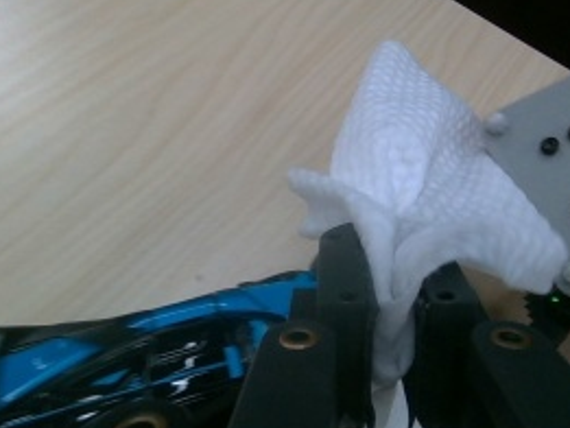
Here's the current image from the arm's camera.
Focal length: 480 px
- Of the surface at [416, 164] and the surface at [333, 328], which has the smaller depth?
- the surface at [333, 328]
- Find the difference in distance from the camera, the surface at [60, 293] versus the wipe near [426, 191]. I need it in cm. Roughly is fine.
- 9 cm
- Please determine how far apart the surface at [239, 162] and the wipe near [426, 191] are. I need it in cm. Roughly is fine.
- 15 cm
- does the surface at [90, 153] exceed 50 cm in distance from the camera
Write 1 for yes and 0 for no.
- 0
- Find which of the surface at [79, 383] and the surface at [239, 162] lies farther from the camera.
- the surface at [239, 162]
